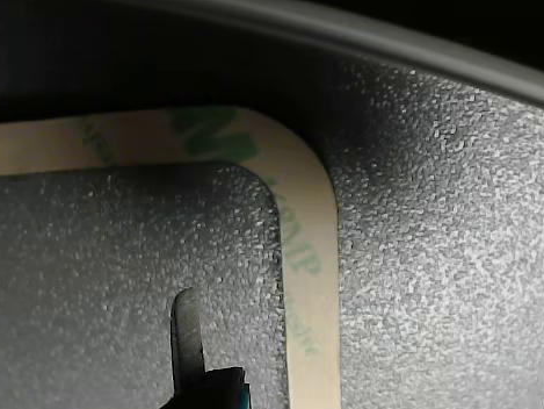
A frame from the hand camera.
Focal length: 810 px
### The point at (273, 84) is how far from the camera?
Approx. 0.146 m.

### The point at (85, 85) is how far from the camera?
Approx. 0.145 m.

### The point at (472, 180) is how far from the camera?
Approx. 0.153 m.

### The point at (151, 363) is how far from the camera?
Approx. 0.169 m.

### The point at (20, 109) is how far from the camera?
Approx. 0.146 m.

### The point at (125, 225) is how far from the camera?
Approx. 0.156 m.

